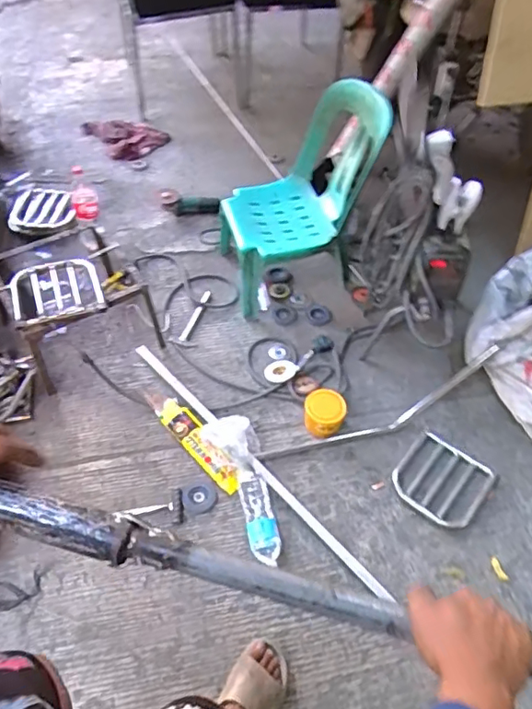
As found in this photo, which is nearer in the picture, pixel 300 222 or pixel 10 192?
pixel 300 222

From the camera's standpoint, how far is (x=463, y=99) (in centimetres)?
199.7

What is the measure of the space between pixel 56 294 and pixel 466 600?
181.9 centimetres

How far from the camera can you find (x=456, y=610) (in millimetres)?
509

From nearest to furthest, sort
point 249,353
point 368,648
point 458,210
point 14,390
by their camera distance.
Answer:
point 368,648 < point 458,210 < point 14,390 < point 249,353

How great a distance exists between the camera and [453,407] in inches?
67.85

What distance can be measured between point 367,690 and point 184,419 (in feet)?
2.771

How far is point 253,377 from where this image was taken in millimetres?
1796

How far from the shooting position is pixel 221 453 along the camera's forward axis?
158.5cm

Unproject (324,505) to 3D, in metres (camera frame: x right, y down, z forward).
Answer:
(0.163, 0.422, 1.550)

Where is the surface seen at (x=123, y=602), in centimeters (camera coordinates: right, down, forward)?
(-35.5, 61.9, 139.0)

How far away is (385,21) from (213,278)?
1143 millimetres

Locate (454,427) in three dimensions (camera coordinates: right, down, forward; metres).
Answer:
(0.573, 0.223, 1.694)

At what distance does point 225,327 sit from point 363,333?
47.6cm

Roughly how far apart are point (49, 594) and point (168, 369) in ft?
2.379

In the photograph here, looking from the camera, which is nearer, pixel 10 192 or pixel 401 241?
pixel 401 241

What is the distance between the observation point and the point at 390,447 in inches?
64.86

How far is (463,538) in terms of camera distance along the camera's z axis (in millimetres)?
1490

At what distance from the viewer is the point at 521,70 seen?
1642 millimetres

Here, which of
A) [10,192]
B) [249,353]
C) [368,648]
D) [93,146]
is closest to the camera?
[368,648]

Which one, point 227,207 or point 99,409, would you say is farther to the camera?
point 227,207

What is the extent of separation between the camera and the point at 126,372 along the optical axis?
71.23 inches

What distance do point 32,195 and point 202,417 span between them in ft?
4.201
